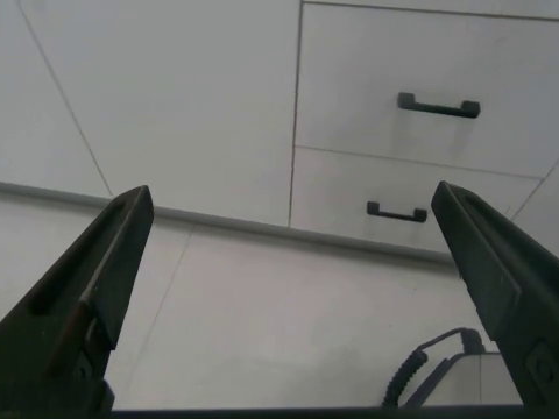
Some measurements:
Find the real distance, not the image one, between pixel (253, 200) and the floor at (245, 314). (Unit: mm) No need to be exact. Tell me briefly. As the crow flies, pixel (253, 200) to the floor at (245, 314) is 240 mm.
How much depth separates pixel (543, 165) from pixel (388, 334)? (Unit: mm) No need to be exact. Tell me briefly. Compared with pixel (543, 165), pixel (388, 334) is farther from the lens by 191 mm.
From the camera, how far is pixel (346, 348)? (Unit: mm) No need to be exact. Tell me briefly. The camera is separated from pixel (346, 348) by 748 mm.
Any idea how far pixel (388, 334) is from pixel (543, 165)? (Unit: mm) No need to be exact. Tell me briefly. distance from pixel (388, 334) to pixel (543, 165) is roughly 410 mm
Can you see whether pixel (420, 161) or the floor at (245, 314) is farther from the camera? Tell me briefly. Comparing the floor at (245, 314) and pixel (420, 161), the more distant object is the floor at (245, 314).
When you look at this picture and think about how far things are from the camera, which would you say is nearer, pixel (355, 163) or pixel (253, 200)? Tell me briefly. Between pixel (253, 200) and pixel (355, 163), the nearer to the camera turns out to be pixel (355, 163).
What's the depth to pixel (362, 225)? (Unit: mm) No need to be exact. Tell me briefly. From the lens, pixel (362, 225) is about 750 mm away.
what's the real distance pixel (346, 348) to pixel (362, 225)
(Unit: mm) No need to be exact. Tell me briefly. Measured point to point, pixel (346, 348) and pixel (362, 225) are 244 mm apart.
